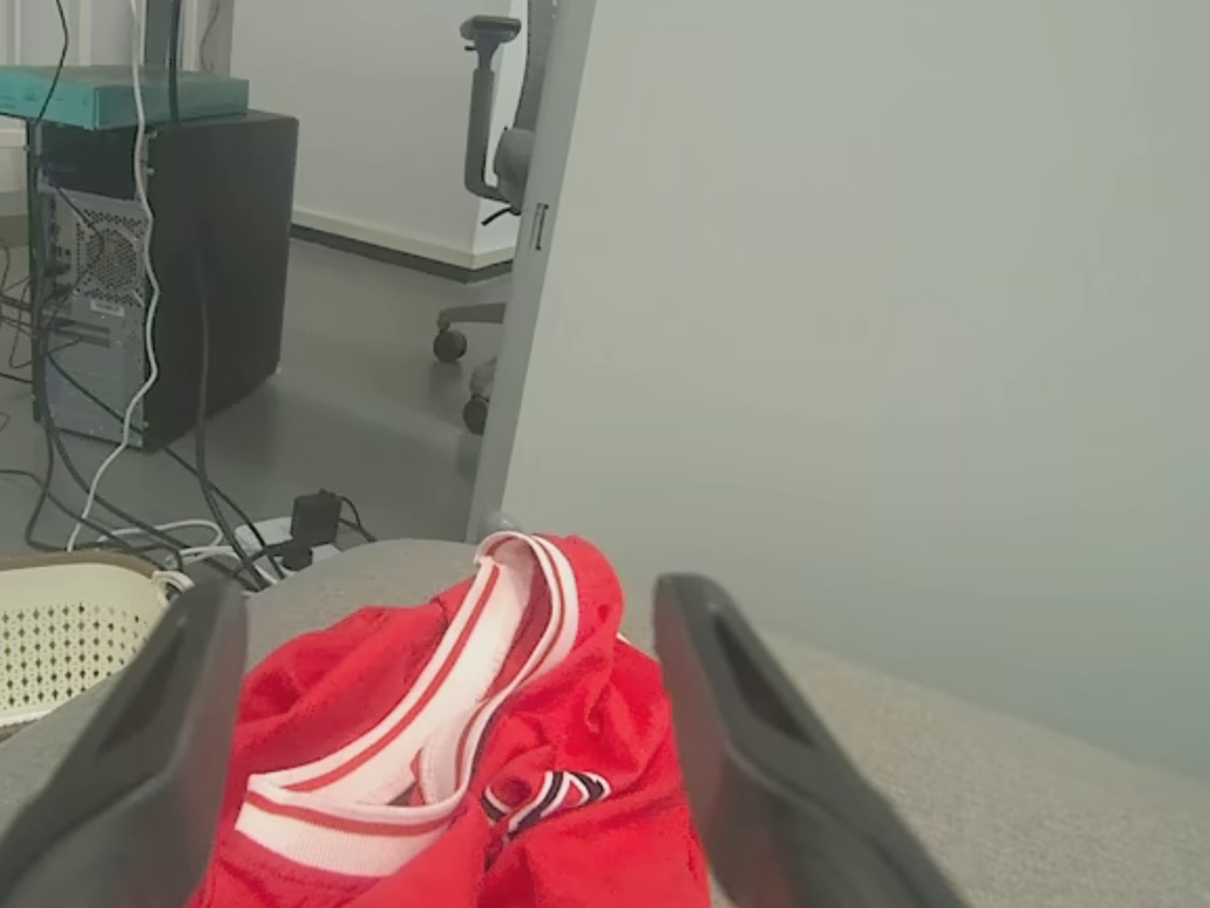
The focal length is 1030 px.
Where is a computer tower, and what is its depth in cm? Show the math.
Position in the image: (210, 233)
Opposite edges: (165, 128), (165, 442)
Span in pixels = 442 - 128 = 314 px
Real span ~ 44.5 cm
Distance from the camera = focal length * real span / span in pixels = 1030 * 44.5 / 314 = 146.0 cm
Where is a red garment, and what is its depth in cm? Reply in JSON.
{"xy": [453, 888], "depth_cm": 24.5}
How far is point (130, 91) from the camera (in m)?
1.216
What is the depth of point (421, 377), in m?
2.101
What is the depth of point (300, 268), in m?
2.795
